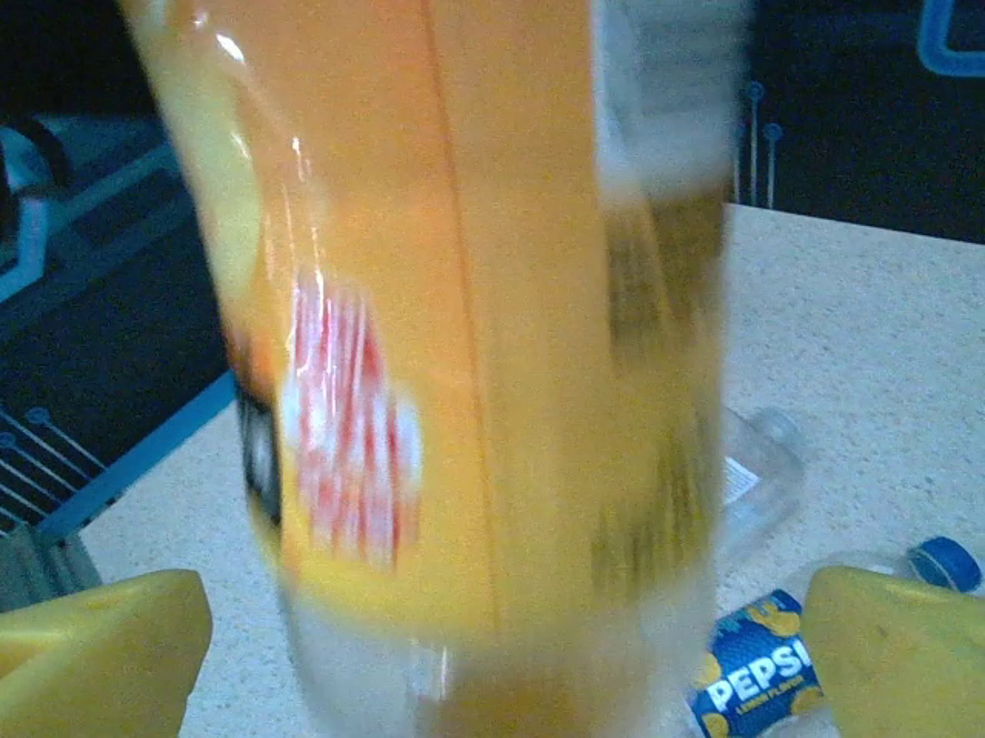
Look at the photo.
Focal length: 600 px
Which way should the camera pan to push the bottle near 764,445 further from the centre of the view, left or right?
A: right
B: left
B: left

To spot the bottle near 764,445 near the beginning of an edge-to-edge sweep of the photo, should the sweep begin at the left or right edge?
A: right
B: left
A: right

